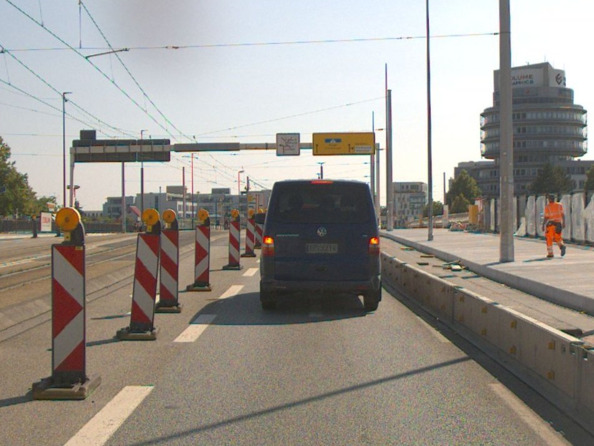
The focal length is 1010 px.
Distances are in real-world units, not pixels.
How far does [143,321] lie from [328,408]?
494 centimetres

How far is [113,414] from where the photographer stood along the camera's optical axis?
25.4 feet

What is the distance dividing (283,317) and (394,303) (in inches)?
112

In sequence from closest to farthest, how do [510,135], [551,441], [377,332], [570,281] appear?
[551,441] → [377,332] → [570,281] → [510,135]

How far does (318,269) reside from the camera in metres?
14.8

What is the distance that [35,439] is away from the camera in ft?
22.3

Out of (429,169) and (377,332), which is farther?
(429,169)

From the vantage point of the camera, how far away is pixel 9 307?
46.8 ft

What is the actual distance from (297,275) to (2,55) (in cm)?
1533

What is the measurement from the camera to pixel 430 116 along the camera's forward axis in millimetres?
45050

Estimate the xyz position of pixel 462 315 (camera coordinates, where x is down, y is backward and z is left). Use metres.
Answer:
(1.11, -12.56, -2.07)

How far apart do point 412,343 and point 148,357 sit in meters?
3.16

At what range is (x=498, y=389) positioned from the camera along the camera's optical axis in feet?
28.5

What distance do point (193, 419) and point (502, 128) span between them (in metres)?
20.8

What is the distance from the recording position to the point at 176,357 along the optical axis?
10662mm

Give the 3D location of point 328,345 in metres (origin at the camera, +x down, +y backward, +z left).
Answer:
(1.34, -11.57, -0.36)

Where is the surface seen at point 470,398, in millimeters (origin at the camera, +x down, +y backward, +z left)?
(1376, -8245, -1426)

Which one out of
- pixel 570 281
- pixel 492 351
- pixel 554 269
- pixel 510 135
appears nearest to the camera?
pixel 492 351

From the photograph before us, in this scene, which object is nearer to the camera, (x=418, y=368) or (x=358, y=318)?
(x=418, y=368)

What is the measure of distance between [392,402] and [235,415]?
4.36 feet

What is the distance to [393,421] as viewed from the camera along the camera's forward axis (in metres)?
7.34

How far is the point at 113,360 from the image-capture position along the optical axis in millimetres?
10467

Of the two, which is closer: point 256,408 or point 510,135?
point 256,408
